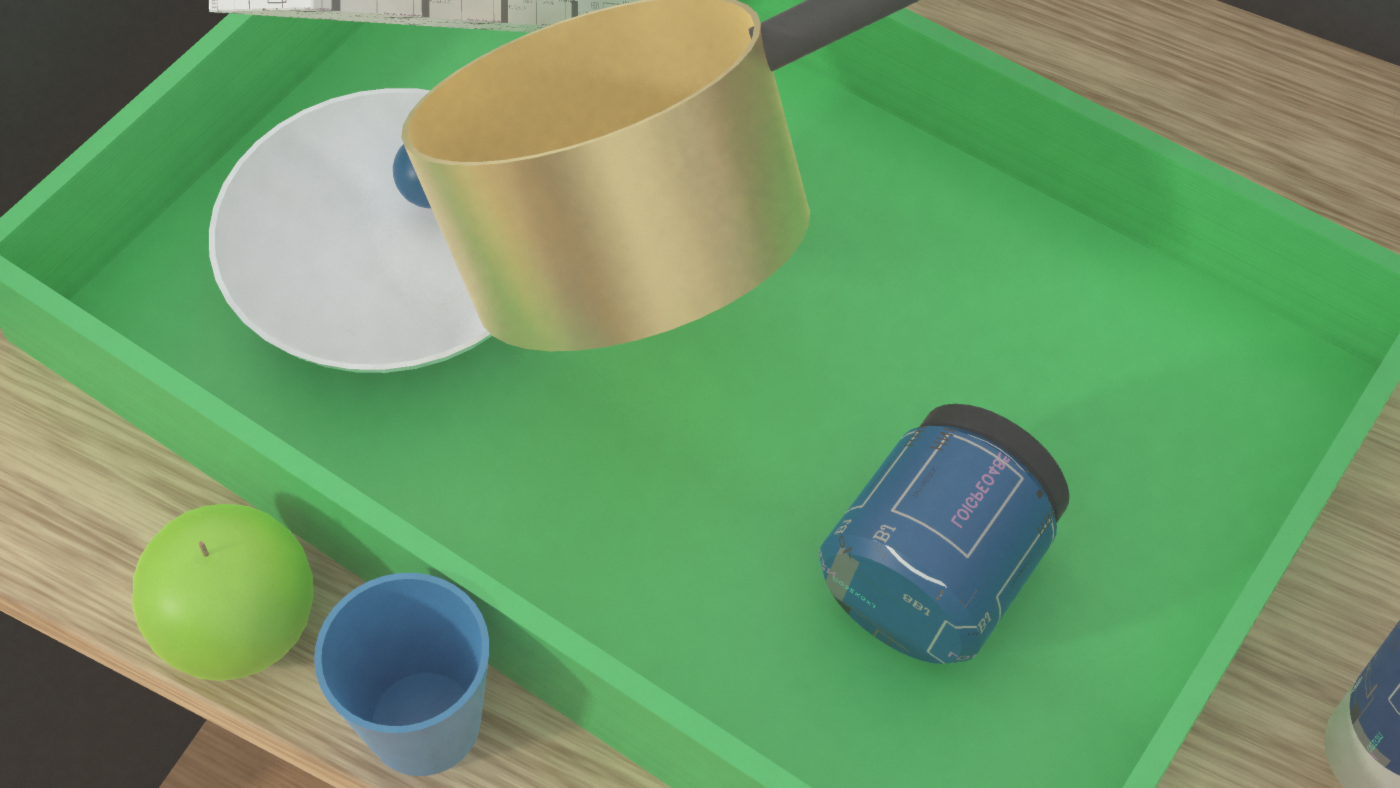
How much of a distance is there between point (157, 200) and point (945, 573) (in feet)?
1.56

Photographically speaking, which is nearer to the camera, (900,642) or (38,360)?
(900,642)

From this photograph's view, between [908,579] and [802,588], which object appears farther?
[802,588]

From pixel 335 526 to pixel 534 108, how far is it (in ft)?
0.75

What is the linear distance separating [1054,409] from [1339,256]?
15.6 centimetres

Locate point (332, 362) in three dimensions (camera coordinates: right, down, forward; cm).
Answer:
(-17.8, -1.5, 92.9)

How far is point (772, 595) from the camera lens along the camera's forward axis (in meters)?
0.91

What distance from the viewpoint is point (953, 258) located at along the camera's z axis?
3.338ft

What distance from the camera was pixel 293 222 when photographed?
3.326 feet

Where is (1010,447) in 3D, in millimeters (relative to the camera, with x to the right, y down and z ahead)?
(140, 24, 863)

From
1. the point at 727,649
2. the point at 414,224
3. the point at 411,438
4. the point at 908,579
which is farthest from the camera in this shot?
the point at 414,224

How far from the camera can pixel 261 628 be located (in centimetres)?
84.6

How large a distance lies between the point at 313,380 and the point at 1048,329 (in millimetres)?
378

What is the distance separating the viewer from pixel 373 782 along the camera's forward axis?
0.86 m

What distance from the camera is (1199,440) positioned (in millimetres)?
958

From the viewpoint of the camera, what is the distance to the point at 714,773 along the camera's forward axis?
813 millimetres

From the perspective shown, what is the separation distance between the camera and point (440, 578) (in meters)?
0.83
